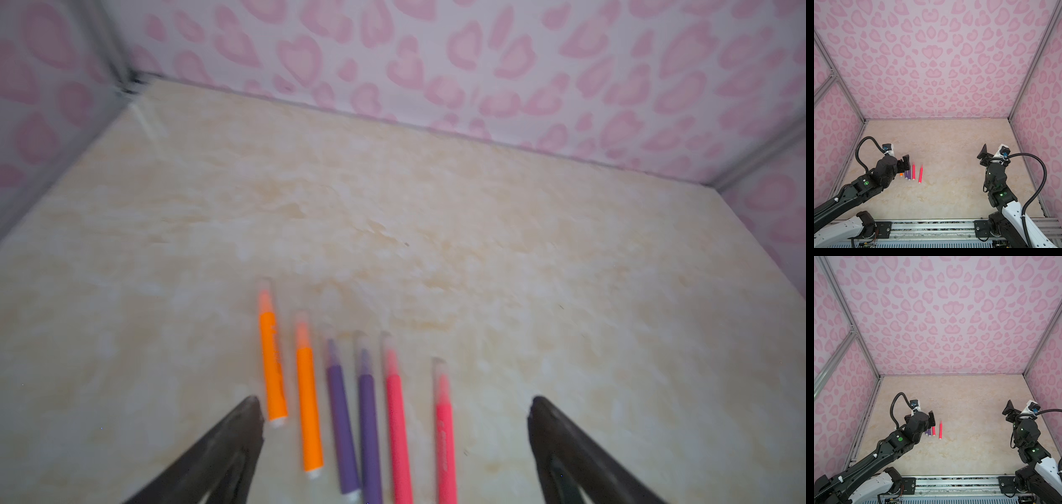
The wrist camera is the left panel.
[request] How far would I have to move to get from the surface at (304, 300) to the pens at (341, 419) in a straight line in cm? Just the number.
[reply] 11.9
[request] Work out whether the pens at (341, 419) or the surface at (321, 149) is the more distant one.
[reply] surface at (321, 149)
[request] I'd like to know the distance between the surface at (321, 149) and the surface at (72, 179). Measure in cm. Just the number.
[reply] 29.9
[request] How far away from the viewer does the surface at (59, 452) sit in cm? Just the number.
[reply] 21.2
